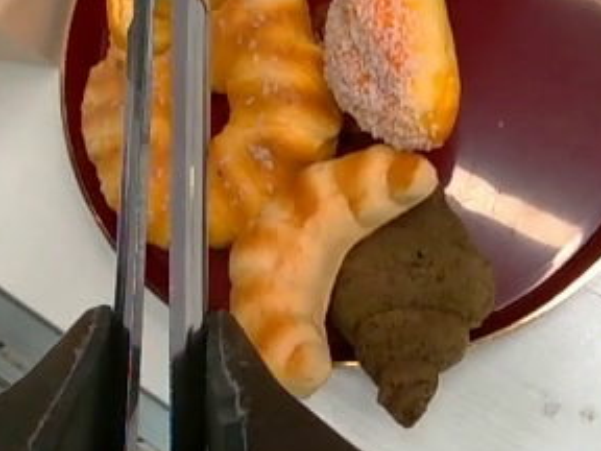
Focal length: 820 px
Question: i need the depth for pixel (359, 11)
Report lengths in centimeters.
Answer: 34 cm

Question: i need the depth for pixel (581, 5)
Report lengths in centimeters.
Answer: 41 cm

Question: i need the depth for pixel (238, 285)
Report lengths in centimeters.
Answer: 35 cm

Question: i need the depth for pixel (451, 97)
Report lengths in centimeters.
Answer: 34 cm

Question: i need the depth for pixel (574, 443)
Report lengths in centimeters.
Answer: 38 cm

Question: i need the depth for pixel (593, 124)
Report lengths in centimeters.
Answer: 40 cm

